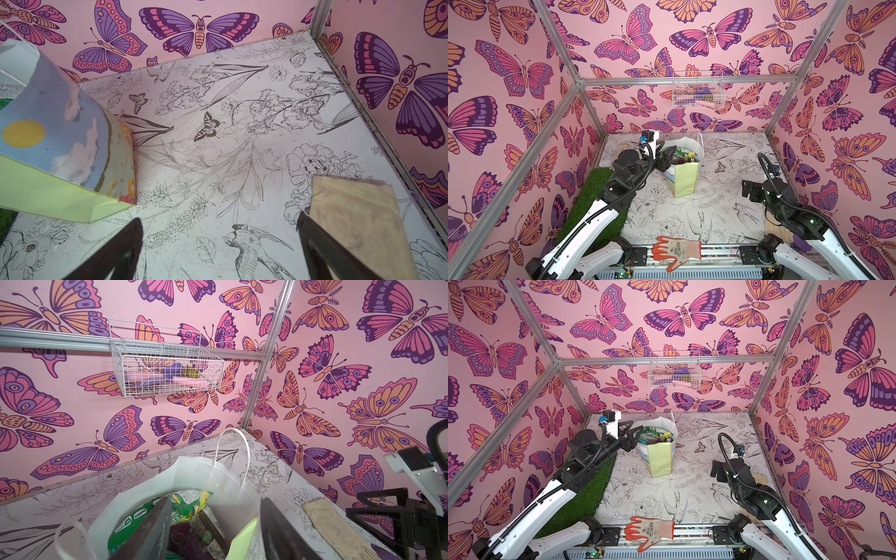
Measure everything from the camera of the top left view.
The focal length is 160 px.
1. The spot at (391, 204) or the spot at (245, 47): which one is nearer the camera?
spot at (391, 204)
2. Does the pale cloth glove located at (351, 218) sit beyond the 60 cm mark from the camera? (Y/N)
N
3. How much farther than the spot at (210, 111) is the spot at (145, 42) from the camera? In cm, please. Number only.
11.1
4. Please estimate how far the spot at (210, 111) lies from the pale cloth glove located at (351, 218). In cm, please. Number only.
36.6
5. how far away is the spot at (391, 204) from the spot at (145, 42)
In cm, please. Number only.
75.3
